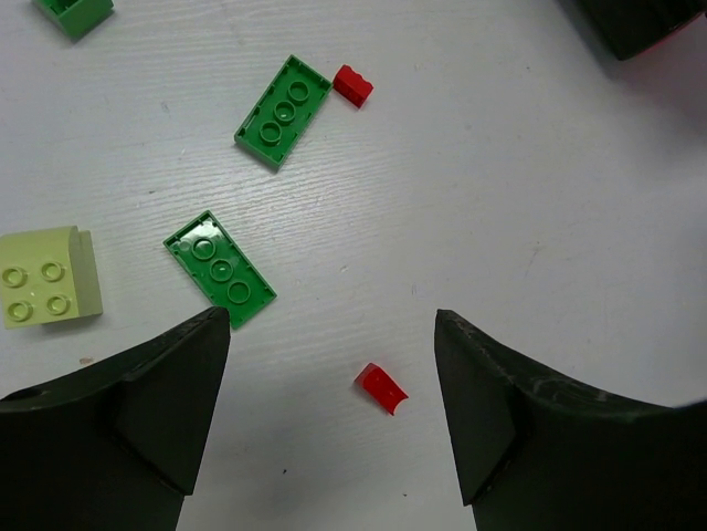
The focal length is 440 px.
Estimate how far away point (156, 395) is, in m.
0.10
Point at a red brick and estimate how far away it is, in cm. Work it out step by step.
Position in the image: (382, 387)
Edges: (363, 370), (399, 403)
Size in the image = sqrt((399 - 363)^2 + (403 - 370)^2) = 49 px
True size: about 3.1 cm
Depth = focal length * true size / size in the image = 440 * 3.1 / 49 = 27.8 cm
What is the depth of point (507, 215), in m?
0.31
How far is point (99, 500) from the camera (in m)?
0.07
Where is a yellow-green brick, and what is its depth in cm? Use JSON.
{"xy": [44, 277], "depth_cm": 20.1}
